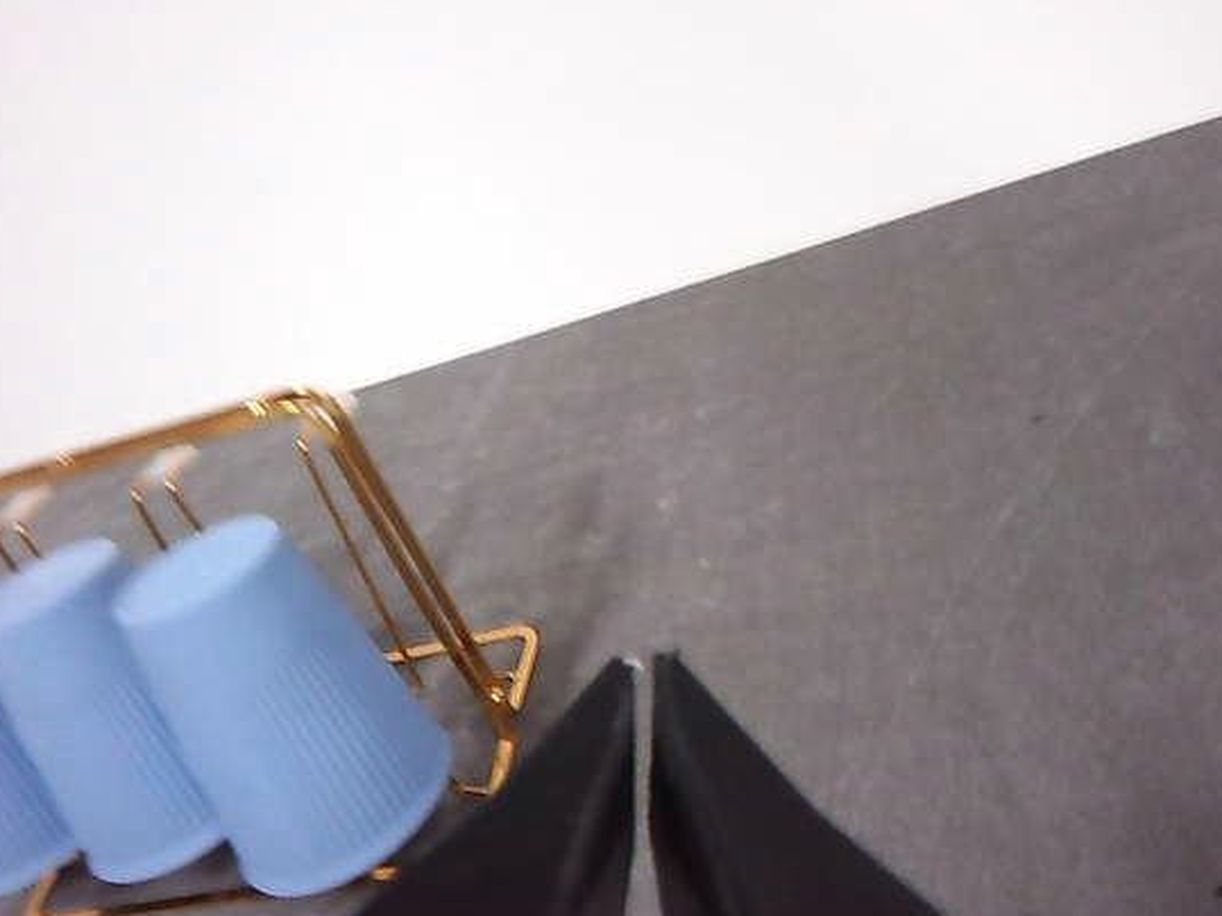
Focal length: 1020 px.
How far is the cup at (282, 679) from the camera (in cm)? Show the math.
True span ≈ 12.6 cm
Edges: (209, 532), (375, 865)
Span in the image = √((375 − 209)² + (865 − 532)²) = 372 px
Distance from the camera = focal length × true span / span in the image = 1020 × 12.6 / 372 = 34.5 cm
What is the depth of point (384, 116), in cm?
73.0
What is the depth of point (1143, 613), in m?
0.36
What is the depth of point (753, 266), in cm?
75.9
